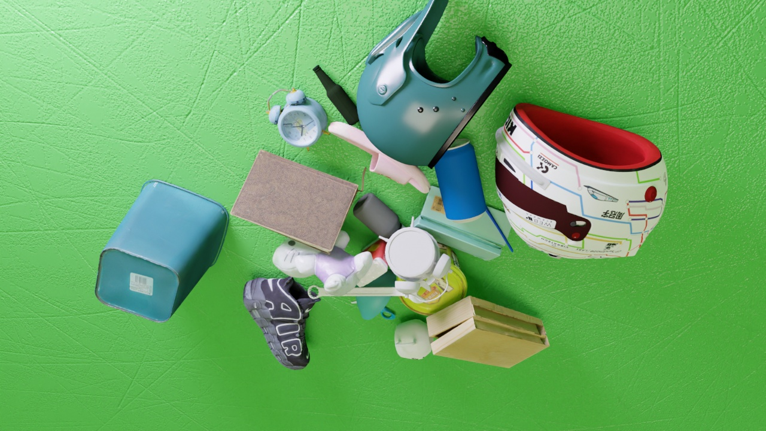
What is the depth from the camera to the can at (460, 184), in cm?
103.4
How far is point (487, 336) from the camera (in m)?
1.117
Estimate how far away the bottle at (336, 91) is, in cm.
100.5
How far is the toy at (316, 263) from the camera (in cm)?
110.0
